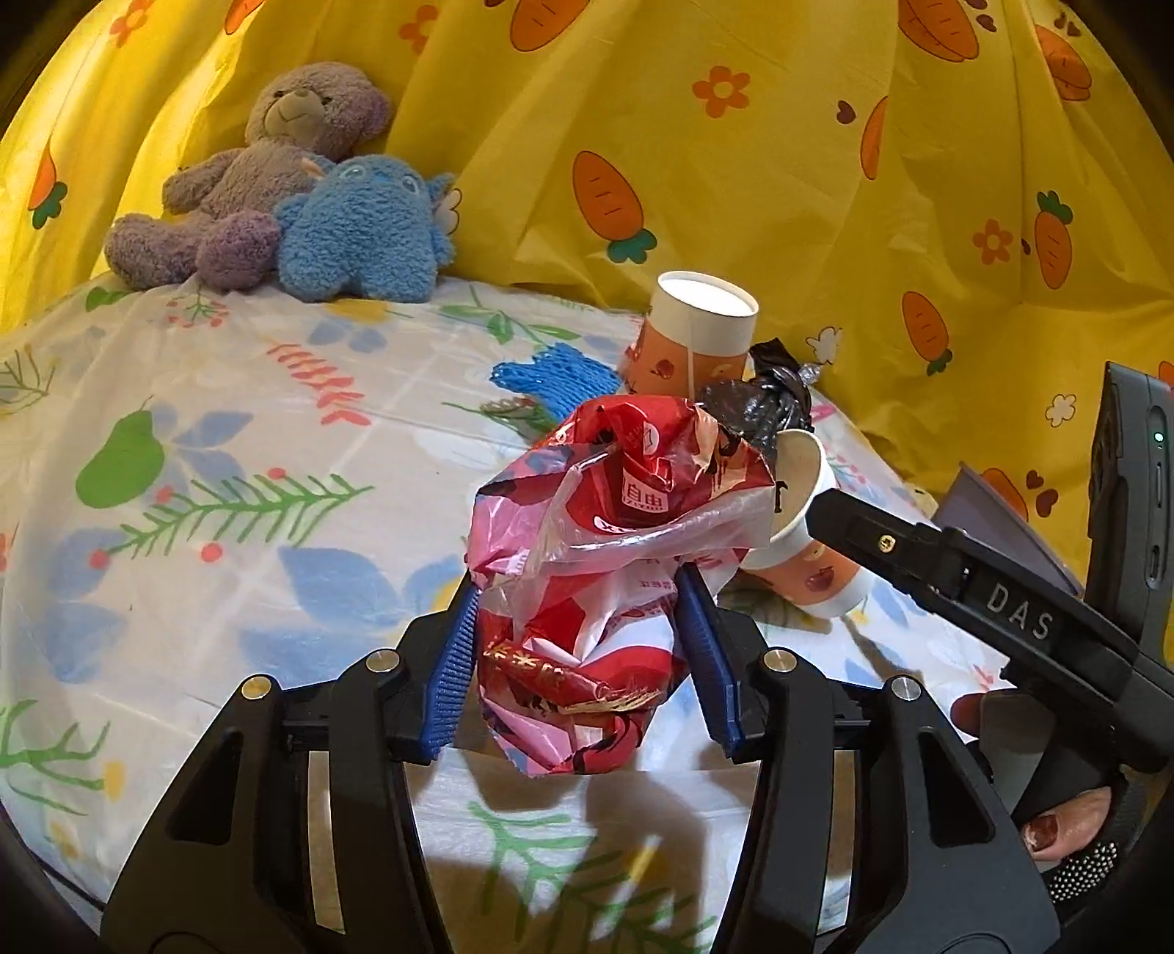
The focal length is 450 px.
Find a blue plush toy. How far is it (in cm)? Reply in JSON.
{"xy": [365, 236], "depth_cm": 34.6}
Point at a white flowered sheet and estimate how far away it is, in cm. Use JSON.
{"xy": [238, 485], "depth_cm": 15.9}
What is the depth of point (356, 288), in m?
0.369
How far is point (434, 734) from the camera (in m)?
0.064
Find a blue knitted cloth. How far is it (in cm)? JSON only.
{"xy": [560, 379], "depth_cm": 26.2}
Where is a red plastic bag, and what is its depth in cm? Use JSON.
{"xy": [580, 538], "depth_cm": 9.5}
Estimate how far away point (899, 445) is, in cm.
66.5
